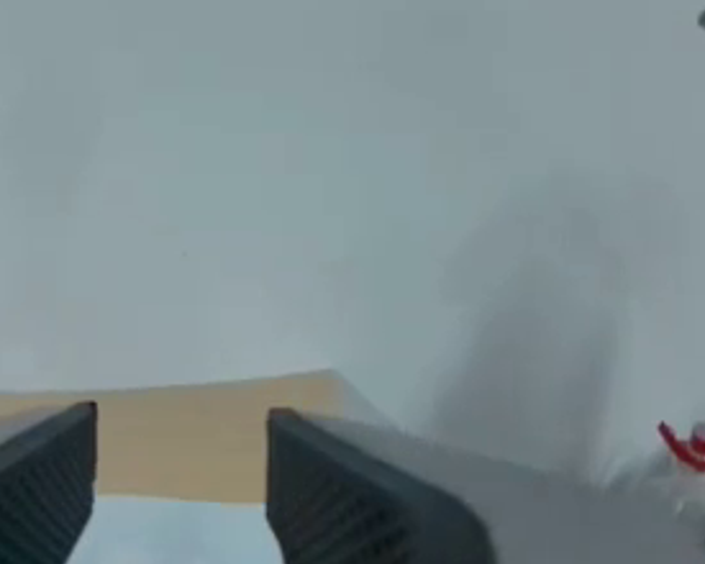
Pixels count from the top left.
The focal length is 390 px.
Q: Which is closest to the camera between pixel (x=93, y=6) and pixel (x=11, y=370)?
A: pixel (x=93, y=6)
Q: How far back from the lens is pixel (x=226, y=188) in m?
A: 0.613
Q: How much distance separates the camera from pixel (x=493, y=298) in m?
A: 0.713
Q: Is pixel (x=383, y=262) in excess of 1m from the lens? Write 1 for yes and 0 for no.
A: 0
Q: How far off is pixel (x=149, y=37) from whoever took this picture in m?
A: 0.520
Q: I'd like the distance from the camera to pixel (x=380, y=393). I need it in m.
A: 0.738
